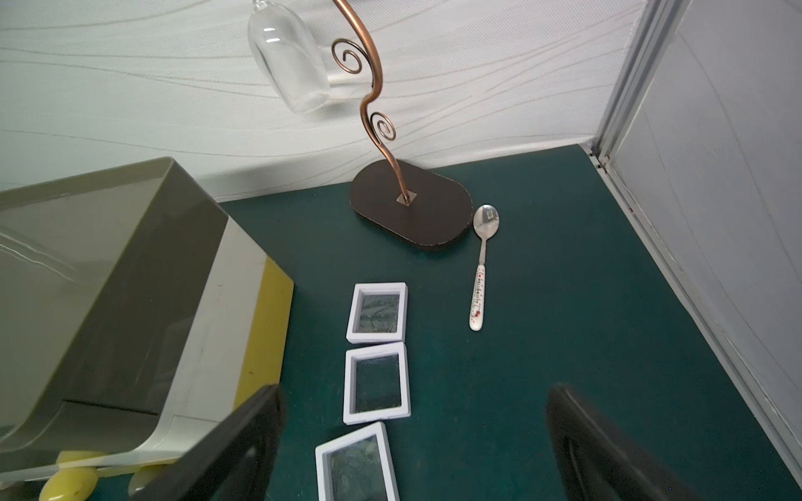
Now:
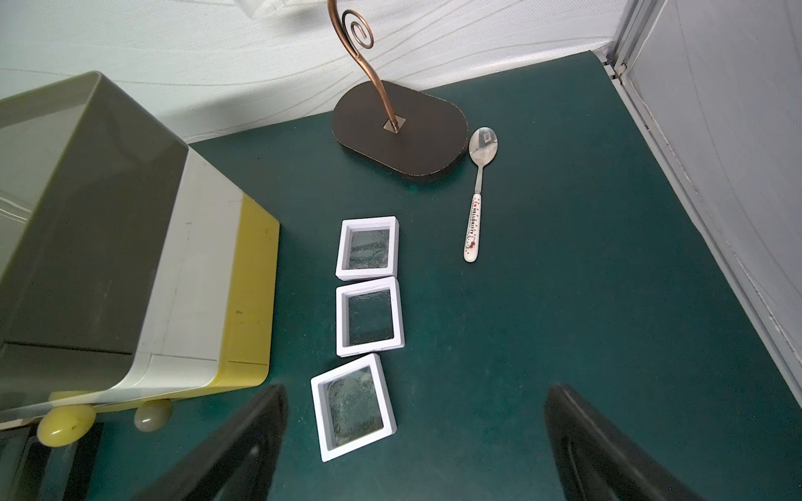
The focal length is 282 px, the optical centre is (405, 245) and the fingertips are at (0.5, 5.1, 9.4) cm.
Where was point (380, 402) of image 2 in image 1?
[385, 476]
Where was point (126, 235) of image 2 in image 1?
[171, 298]
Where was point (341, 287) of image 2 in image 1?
[350, 350]
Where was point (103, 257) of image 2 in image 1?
[150, 319]
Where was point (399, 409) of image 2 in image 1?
[404, 484]
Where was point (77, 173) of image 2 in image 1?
[147, 238]
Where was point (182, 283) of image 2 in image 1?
[208, 343]
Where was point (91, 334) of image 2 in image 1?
[130, 393]
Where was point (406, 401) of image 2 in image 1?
[411, 475]
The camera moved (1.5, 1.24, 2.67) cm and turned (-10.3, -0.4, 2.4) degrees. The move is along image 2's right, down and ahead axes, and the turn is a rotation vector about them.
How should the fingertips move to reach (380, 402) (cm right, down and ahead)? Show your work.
Same point in image 1: (385, 476)
Lens distortion: small, but non-square pixels can throw off triangulation
Estimated depth: about 27.6 cm
Right of the camera: about -2.5 cm
Down from the camera: about 14.4 cm
Offset = (right, down, depth) - fingertips = (-2.5, 14.4, 27.6) - (0.5, 5.1, 9.4) = (-3.0, 9.3, 18.2) cm
Between the fingers? no
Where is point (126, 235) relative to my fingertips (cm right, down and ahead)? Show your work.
Same point in image 1: (171, 298)
Lens distortion: small
Without the rotation = (171, 298) rotated by (10.3, 0.4, -2.4) degrees = (180, 256)
Shift in x = 180 - 126 = 54 px
Pixels from centre = 180 - 405 = -225 px
Depth = (focal length * move right - pixels from centre * move ahead) / shift = (282 * 1.5 - (-225) * 2.67) / 54 = (423 - (-600.75)) / 54 = 1023.75 / 54 = 19.0 cm
Right of the camera = (x - centre x) * depth / focal length = (126 - 405) * 19.0 / 282 = -18.8 cm
Down from the camera = (y - centre y) * depth / focal length = (235 - 245) * 19.0 / 282 = -0.7 cm
Offset = (right, down, depth) - fingertips = (-18.8, -0.7, 19.0) - (0.5, 5.1, 9.4) = (-19.3, -5.8, 9.6) cm
Between the fingers? no
